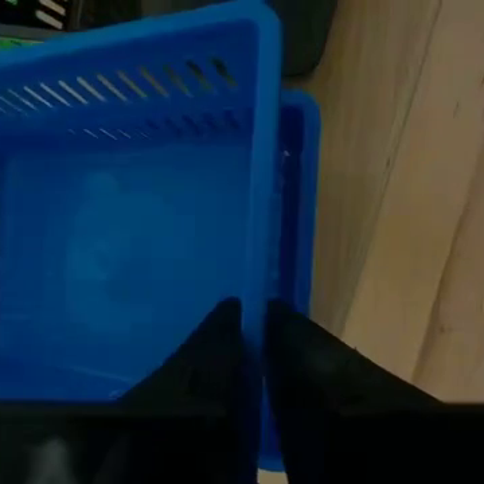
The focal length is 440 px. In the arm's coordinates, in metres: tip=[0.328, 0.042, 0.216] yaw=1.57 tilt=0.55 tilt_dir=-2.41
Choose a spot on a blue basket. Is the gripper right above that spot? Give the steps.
Blue basket: pixel (62, 209)
Going straight down, the gripper lands at: (350, 288)
Offset right in the picture: about -0.108 m
Offset up in the picture: about 0.041 m
Picture right, in the arm's axes = (cos(yaw), sin(yaw)) = (cos(1.57), sin(1.57)) = (0.001, 1.000)
Picture up, in the arm's axes = (-sin(yaw), cos(yaw)) = (-1.000, 0.001)
Move = offset right * picture right + offset up * picture up = -0.108 * (0.001, 1.000) + 0.041 * (-1.000, 0.001) = (-0.041, -0.108) m
Target = tip + move = (0.328, 0.042) + (-0.041, -0.108) = (0.287, -0.066) m
Length of the move = sqrt((-0.041)^2 + (-0.108)^2) = 0.116 m
Lined up (within 0.02 m)? 0.116 >= 0.02, so no
